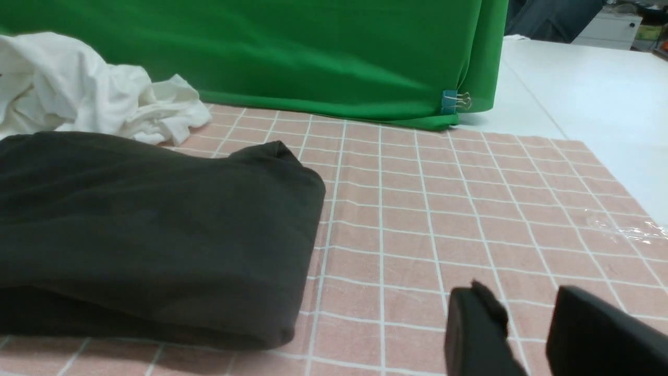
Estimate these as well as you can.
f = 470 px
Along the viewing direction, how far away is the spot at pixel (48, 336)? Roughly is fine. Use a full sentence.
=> The distance between the lens and the spot at pixel (48, 336) is 289 mm.
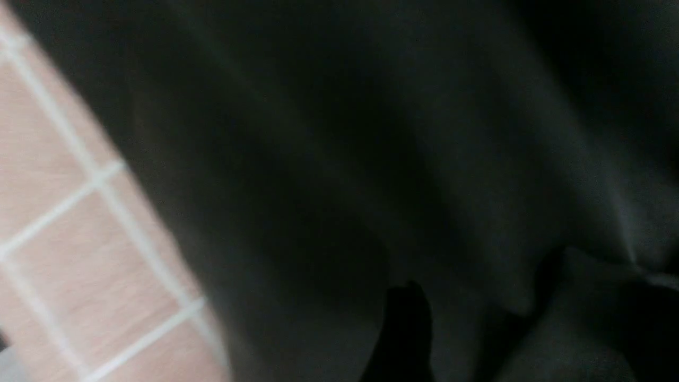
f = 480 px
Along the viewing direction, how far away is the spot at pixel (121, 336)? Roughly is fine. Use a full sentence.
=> The distance between the lens and the spot at pixel (121, 336) is 150 mm.
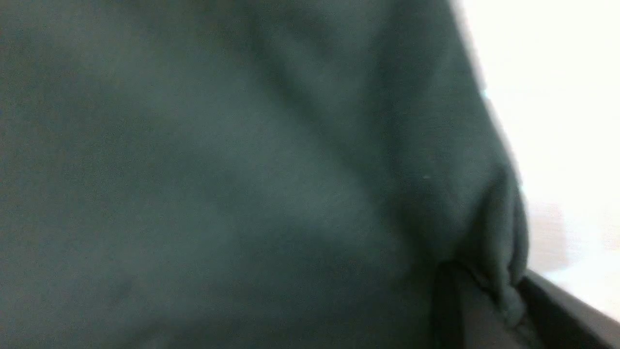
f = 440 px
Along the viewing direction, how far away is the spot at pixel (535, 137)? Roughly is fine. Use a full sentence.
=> The distance between the lens and the spot at pixel (535, 137) is 157 mm.
